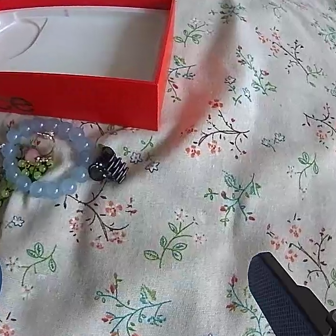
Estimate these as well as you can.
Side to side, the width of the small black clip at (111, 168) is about 2.3cm.
